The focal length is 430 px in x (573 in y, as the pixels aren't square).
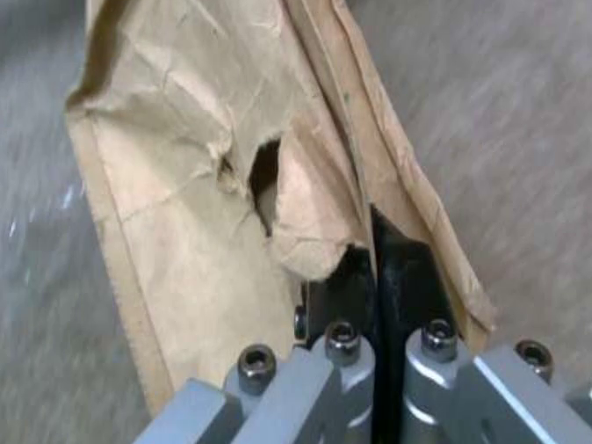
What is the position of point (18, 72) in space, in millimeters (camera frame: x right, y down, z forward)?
(-208, -84, 337)

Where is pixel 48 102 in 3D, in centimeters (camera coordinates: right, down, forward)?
(-17.4, -6.3, 31.6)

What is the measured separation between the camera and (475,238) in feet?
0.74

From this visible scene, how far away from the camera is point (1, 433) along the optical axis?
0.20 metres

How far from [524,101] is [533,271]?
0.348 ft

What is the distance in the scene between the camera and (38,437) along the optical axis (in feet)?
0.65

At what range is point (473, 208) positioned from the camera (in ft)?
0.78

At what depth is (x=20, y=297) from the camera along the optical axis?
236 mm

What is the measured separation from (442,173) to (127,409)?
19.2cm

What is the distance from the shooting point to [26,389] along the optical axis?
0.21 metres

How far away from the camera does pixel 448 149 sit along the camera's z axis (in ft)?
0.86

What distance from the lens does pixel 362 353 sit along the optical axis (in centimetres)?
9.6

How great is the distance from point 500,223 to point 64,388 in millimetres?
230

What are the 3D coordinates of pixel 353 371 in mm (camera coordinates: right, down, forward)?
(13, 25, 93)

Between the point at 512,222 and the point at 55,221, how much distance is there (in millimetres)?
262

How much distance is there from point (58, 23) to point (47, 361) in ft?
0.78

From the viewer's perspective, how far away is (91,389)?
206 millimetres

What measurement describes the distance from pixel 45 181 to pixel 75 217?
3.7 cm
